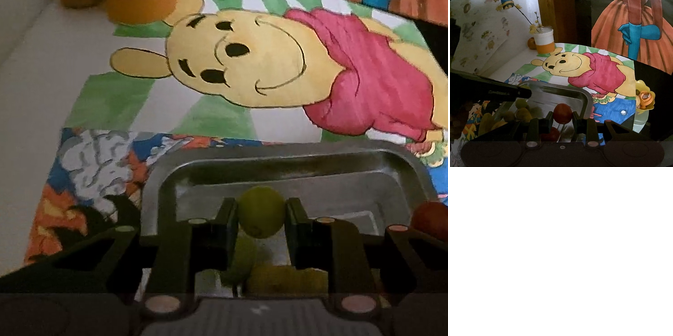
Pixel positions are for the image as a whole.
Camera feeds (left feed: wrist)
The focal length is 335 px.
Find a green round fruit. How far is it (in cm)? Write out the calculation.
Position in the image: (263, 211)
Opposite edges: (260, 186), (260, 239)
Size in pixels = 239 − 186 = 53 px
Physical size ≈ 2.5 cm
Depth = focal length × physical size ÷ size in pixels = 335 × 2.5 ÷ 53 = 15.8 cm
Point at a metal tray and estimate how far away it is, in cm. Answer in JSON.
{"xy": [289, 163], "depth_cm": 23.4}
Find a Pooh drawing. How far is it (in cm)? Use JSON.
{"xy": [285, 66], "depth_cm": 32.2}
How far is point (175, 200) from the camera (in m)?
0.21
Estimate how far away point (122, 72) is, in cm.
28.4
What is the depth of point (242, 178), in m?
0.23
